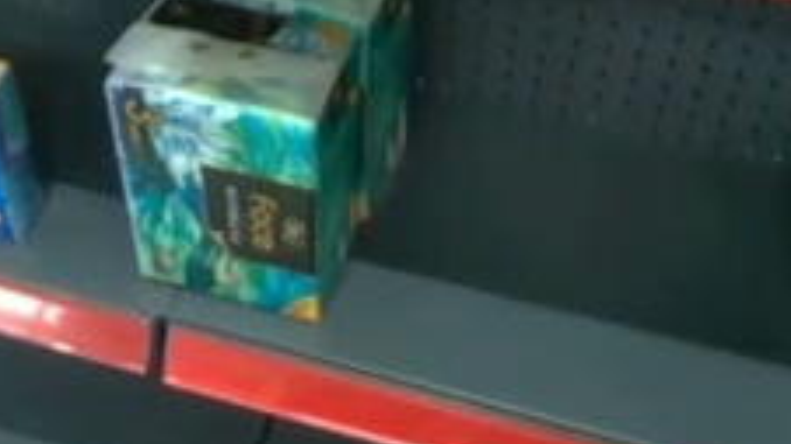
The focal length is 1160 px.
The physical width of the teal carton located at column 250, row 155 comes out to 15.0cm.
